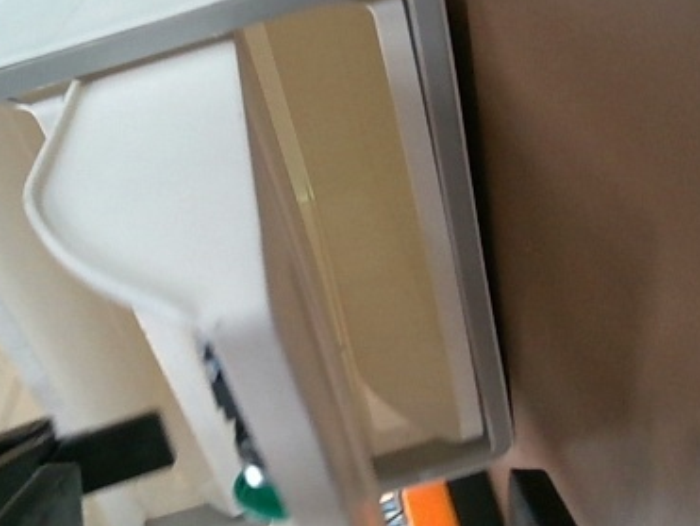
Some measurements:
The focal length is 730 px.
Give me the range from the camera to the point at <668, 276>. That's 17.0 cm.
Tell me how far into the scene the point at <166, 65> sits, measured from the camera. Its depth is about 26.8 cm.
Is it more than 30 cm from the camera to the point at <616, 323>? no
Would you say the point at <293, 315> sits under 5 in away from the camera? no
